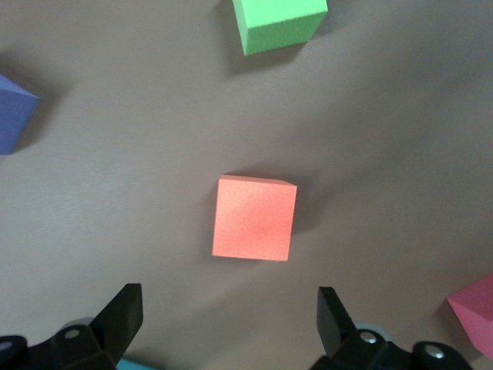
Question: What is the lateral distance, with direction, from the gripper tips to the orange block @ <254, 218>, in inches? Just the number. Positive means right.
Answer: 0.6

Question: How far are the gripper fingertips from the purple block @ <11, 112>, in inches? Just the number.
Answer: 9.4

Question: How much does the wrist need to advance for the fingertips to be even with the orange block @ <254, 218>, in inches? Just the number.
Answer: 2.6

